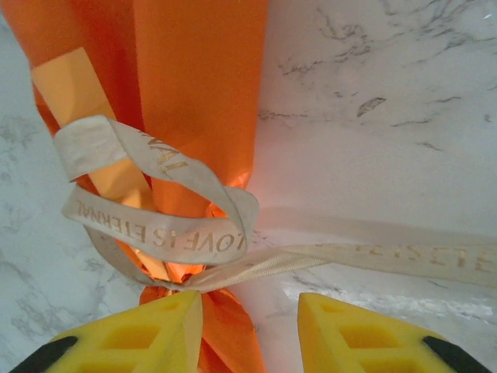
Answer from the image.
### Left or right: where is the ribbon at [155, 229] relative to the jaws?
left

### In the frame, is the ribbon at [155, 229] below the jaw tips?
no

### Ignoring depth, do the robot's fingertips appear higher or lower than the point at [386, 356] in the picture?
higher

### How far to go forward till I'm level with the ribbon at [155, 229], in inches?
2.3 inches

